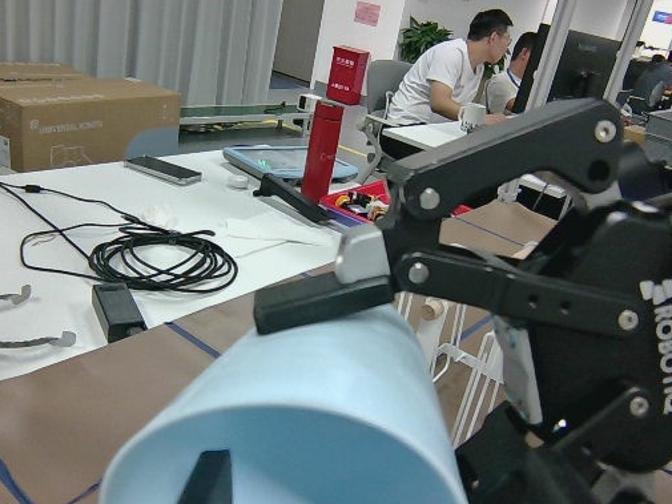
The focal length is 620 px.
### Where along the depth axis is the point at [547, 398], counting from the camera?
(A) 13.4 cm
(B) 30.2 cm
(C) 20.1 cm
(C) 20.1 cm

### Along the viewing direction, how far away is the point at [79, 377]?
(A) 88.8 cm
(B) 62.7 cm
(B) 62.7 cm

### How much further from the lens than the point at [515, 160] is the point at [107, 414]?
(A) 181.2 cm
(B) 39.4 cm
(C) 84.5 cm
(B) 39.4 cm

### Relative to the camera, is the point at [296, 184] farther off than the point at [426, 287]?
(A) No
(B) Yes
(B) Yes

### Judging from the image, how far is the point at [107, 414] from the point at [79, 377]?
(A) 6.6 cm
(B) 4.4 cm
(A) 6.6 cm

